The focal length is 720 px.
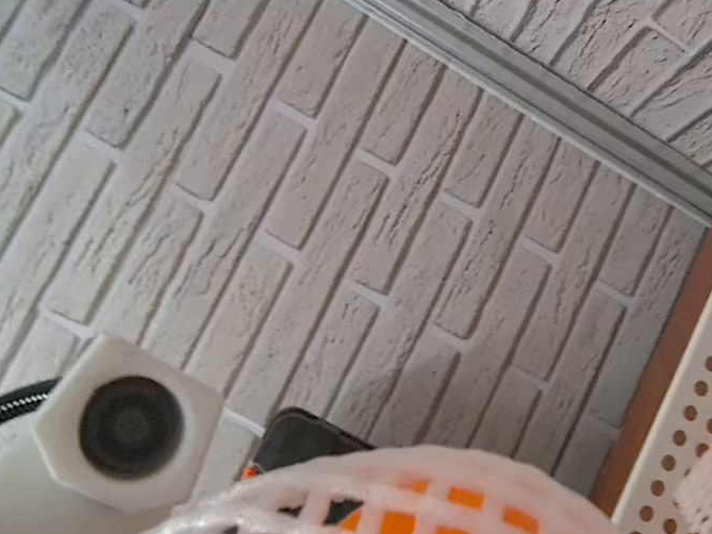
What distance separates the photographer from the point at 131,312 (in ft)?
2.262

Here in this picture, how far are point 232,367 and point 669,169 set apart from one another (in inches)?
18.46

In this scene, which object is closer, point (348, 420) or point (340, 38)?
point (348, 420)

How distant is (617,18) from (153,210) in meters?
0.442

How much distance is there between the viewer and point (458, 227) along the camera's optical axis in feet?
2.329

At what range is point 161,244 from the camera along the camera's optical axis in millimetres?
700

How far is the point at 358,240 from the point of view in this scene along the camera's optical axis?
2.315 ft

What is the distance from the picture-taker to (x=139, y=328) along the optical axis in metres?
0.687

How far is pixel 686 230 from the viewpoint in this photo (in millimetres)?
713

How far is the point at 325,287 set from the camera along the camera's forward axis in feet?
2.289

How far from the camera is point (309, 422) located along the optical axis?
59.2 cm

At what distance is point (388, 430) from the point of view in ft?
2.220

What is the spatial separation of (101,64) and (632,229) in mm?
533

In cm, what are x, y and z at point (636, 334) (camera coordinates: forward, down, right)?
(69.4, 6.4, 28.6)

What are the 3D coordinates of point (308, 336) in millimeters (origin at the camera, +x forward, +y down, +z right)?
(690, 64, -42)

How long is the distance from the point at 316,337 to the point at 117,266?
190 millimetres

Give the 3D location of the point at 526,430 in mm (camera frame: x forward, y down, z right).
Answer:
(678, 150, 168)

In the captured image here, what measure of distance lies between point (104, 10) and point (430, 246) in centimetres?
36.7

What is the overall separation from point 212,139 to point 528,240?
31.7 centimetres
